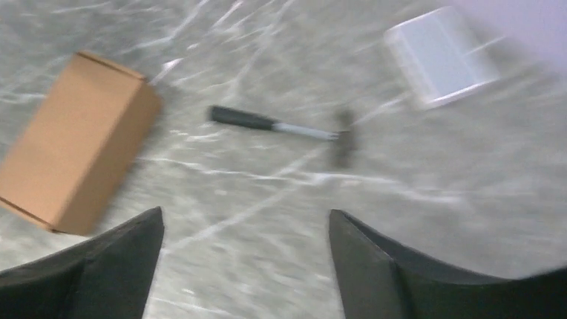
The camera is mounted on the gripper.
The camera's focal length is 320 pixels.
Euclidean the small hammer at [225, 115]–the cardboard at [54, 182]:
18.9 centimeters
